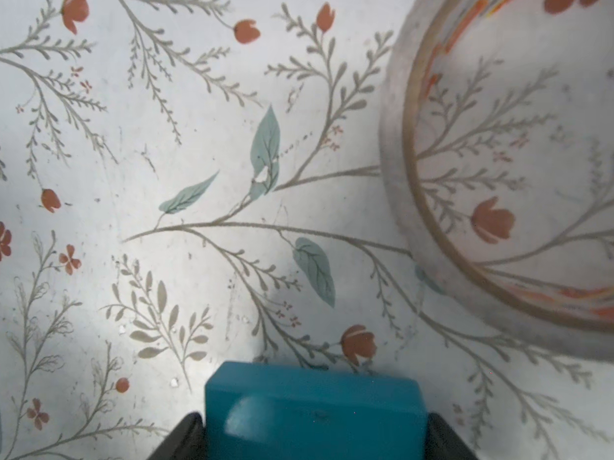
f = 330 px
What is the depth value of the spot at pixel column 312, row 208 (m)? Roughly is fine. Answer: 0.11 m
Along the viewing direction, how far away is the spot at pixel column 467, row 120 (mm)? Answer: 94 mm
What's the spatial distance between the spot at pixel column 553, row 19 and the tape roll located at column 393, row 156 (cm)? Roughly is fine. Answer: 6 cm
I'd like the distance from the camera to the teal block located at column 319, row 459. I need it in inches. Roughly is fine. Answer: 3 in
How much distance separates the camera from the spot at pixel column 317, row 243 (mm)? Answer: 112 mm
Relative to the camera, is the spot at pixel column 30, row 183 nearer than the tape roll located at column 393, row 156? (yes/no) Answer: no
